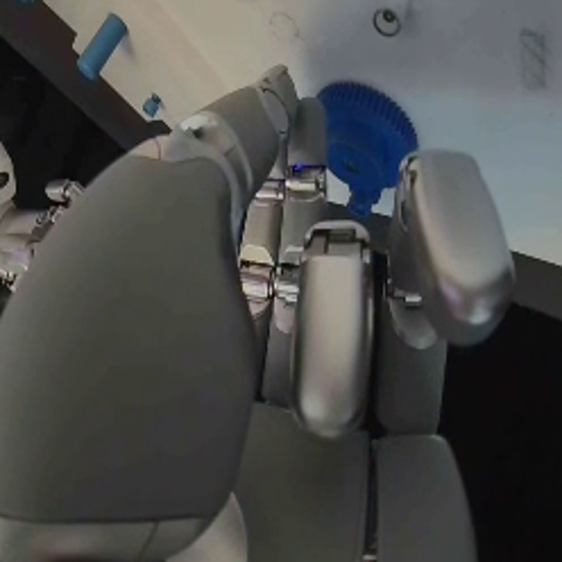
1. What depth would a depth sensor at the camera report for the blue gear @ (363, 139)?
It's 14.0 cm away.
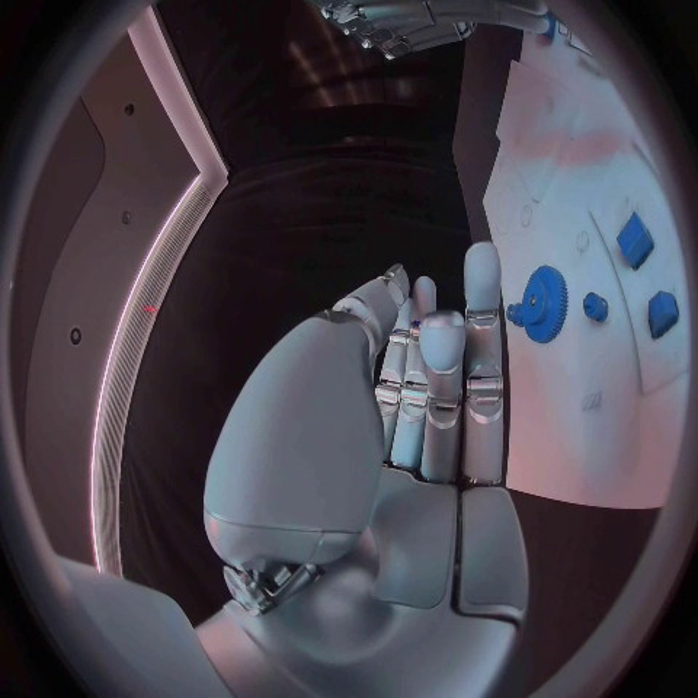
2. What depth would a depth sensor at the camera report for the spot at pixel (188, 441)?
It's 68.3 cm away.
